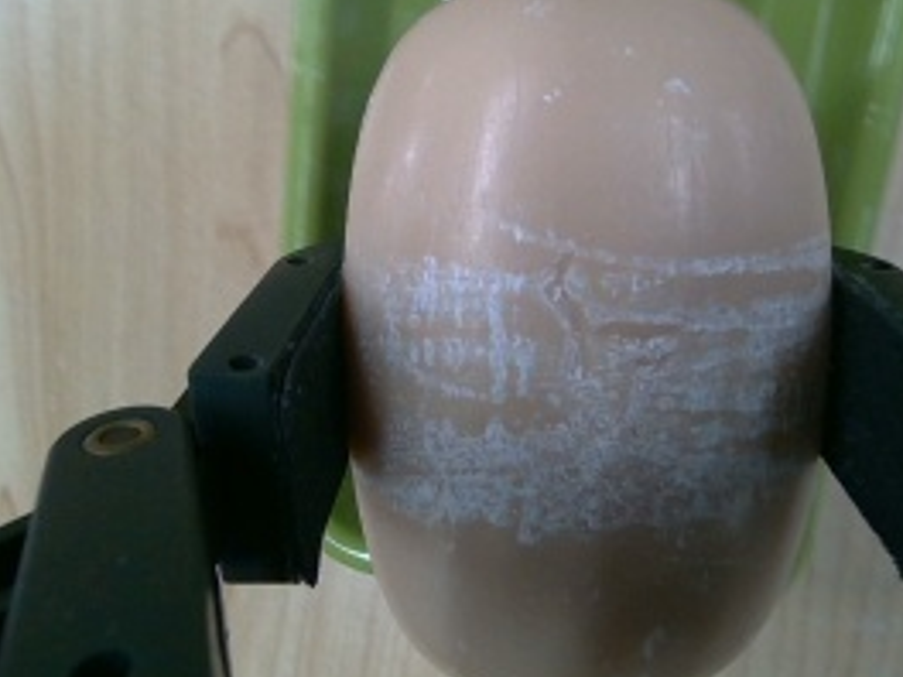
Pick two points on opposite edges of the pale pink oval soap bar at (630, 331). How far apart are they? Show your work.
Actual size ≈ 4.8 cm
Opposite edges: (350, 331), (826, 331)
Apparent size = 826 - 350 = 476 px
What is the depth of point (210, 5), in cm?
15.0
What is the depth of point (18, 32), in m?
0.157
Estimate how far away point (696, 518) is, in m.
0.071
